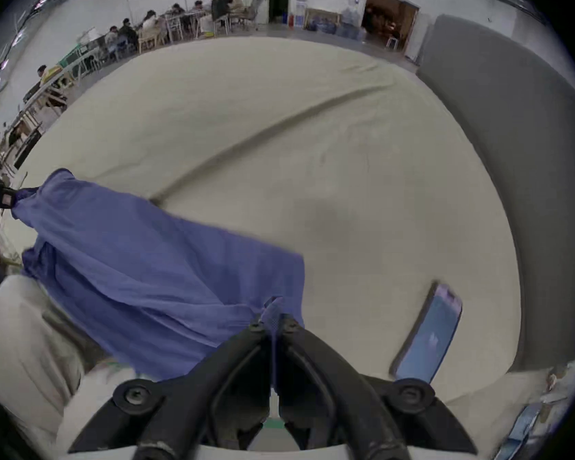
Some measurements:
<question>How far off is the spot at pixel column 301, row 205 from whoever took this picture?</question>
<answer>261 mm</answer>
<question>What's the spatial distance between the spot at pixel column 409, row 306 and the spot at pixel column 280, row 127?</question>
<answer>359 mm</answer>
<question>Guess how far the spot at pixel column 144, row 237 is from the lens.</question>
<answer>207 mm</answer>
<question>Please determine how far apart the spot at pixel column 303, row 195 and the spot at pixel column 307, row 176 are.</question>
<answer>38 mm</answer>
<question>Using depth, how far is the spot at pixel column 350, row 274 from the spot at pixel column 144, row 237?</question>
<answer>265 mm</answer>
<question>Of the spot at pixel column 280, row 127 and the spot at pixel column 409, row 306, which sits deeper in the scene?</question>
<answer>The spot at pixel column 280, row 127</answer>
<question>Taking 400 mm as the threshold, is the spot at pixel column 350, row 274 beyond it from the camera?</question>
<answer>Nope</answer>
